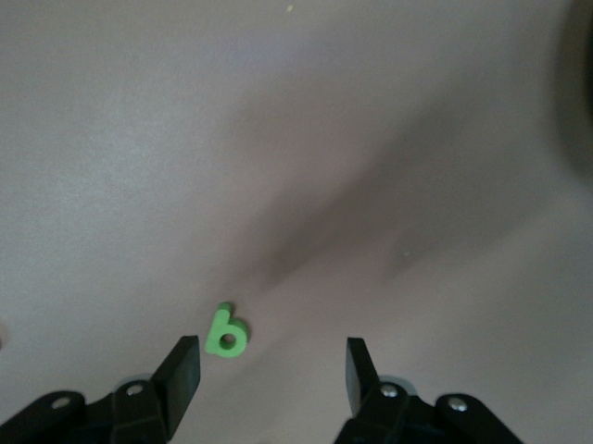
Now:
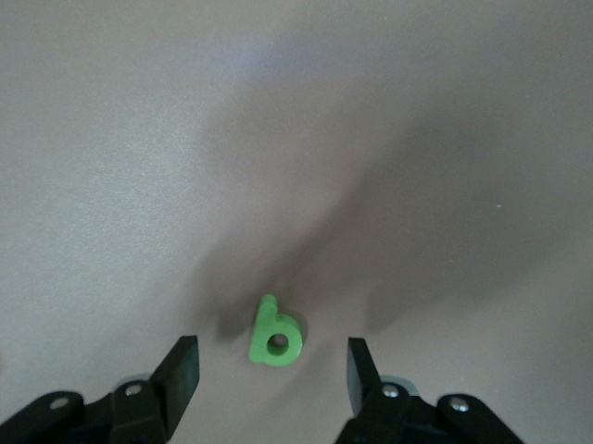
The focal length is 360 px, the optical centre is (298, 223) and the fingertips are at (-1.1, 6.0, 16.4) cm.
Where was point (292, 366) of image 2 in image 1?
[237, 358]
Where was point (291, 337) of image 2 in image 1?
[238, 336]
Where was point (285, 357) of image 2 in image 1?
[233, 351]
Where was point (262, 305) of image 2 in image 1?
[218, 311]
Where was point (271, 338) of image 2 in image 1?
[223, 336]
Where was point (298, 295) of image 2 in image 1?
[248, 304]
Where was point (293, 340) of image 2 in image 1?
[240, 339]
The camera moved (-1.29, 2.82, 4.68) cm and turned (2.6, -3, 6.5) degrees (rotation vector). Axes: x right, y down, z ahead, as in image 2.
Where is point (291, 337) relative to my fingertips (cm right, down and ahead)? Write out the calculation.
Same point in image 1: (238, 336)
Lens distortion: small, but the parallax is too slight for a reliable depth
Estimated depth ~ 16.9 cm
Right of the camera = (x - centre x) * depth / focal length = (291 - 298) * 16.9 / 360 = -0.3 cm
Down from the camera = (y - centre y) * depth / focal length = (337 - 223) * 16.9 / 360 = 5.4 cm
Offset = (right, down, depth) - fingertips = (-0.3, 5.4, 16.9) - (-1.1, 6.0, 16.4) = (0.8, -0.6, 0.5) cm
Between the fingers? maybe
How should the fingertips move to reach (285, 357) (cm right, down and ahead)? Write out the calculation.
Same point in image 1: (233, 351)
Lens distortion: small
Corrected for the turn = (233, 351) rotated by (-2.6, 3, -6.5) degrees = (267, 374)
Disparity in x = 267 - 285 = -18 px
Pixels from centre = 267 - 298 = -31 px
Depth = (focal length * move right - pixels from centre * move ahead) / disparity = (360 * (-1.29) - (-31) * 4.68) / (-18) = (-464.4 - (-145.08)) / (-18) = -319.32 / (-18) = 17.7 cm
Right of the camera = (x - centre x) * depth / focal length = (285 - 298) * 17.7 / 360 = -0.6 cm
Down from the camera = (y - centre y) * depth / focal length = (357 - 223) * 17.7 / 360 = 6.6 cm
Offset = (right, down, depth) - fingertips = (-0.6, 6.6, 17.7) - (-1.1, 6.0, 16.4) = (0.5, 0.6, 1.3) cm
Between the fingers? maybe
